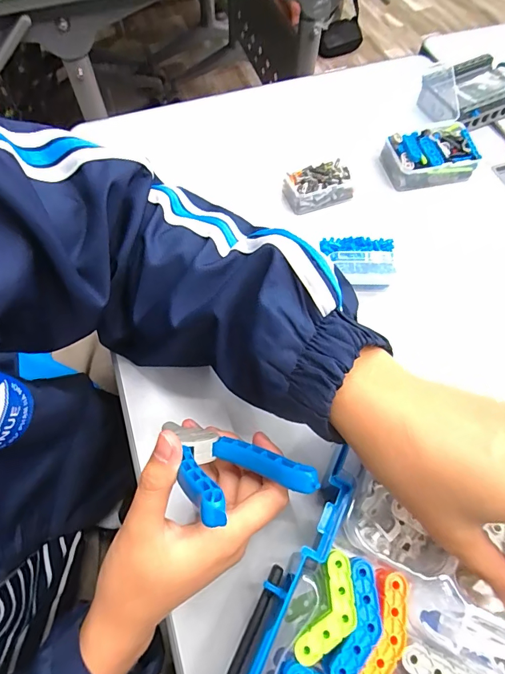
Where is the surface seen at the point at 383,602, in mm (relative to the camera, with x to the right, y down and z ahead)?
(71, 145, 220)

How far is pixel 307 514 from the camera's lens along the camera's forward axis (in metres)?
0.298

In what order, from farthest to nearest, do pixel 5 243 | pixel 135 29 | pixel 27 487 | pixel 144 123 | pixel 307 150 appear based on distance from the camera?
pixel 135 29, pixel 307 150, pixel 144 123, pixel 27 487, pixel 5 243

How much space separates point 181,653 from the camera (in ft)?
0.868

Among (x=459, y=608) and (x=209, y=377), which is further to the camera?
(x=209, y=377)

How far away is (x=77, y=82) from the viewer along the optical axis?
2.587 ft

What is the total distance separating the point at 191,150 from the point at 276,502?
515 mm

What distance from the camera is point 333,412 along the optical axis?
19.8 cm

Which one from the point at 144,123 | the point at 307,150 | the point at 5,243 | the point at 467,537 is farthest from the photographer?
the point at 307,150

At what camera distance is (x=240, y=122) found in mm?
559

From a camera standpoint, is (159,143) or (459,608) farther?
(159,143)

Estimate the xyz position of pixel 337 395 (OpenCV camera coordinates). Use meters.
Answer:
(0.042, 0.028, 0.195)

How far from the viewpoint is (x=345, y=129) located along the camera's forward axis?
1.949 ft

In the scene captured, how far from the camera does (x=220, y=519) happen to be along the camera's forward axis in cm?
18.4

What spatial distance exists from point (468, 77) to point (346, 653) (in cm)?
59.8

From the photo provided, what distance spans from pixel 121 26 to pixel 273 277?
199.3 cm

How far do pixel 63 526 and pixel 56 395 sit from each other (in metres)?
0.171

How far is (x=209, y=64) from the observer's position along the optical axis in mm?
1411

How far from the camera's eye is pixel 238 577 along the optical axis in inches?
11.11

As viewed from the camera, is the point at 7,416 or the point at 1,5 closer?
the point at 7,416

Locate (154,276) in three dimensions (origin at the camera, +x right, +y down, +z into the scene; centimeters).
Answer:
(-6.4, -4.0, 26.3)

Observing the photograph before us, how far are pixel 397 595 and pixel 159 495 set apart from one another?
0.142 m

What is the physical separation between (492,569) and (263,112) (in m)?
0.562
